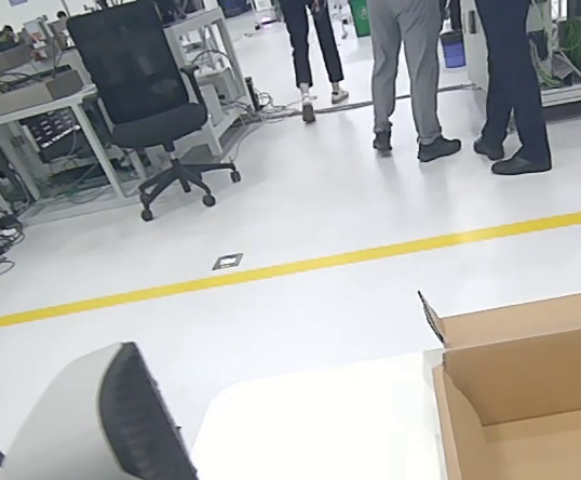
**Question:** Which one is more distant from the lens: point (367, 104) or point (328, 147)?
**Answer:** point (367, 104)

**Question:** Next: depth of point (480, 212) minus depth of point (232, 396). (Unit: feet)
**Answer:** 5.7 feet

**Question:** Determine whether point (170, 5) is positioned farther from the camera than point (553, 276). Write 1 for yes and 0 for no.
**Answer:** 1

**Question:** Give me the range from the camera to point (552, 154). (Unit: feet)
**Answer:** 8.4 feet

